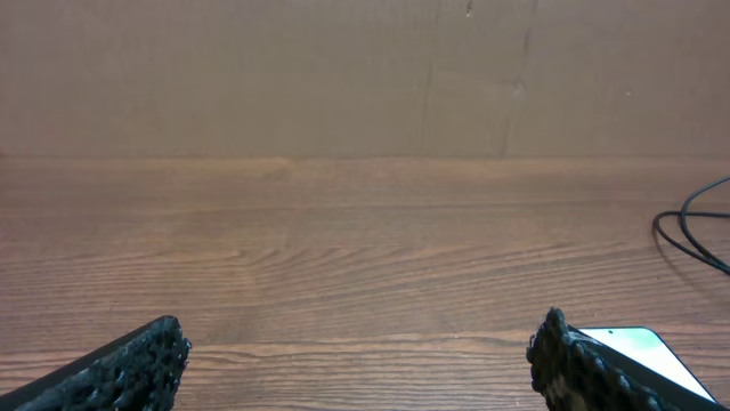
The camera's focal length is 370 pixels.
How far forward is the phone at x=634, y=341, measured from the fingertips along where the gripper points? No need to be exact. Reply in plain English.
Looking down the gripper's axis, the fingertips are behind the phone at x=634, y=341 by 0.15 m.

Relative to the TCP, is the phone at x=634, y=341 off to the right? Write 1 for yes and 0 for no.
1

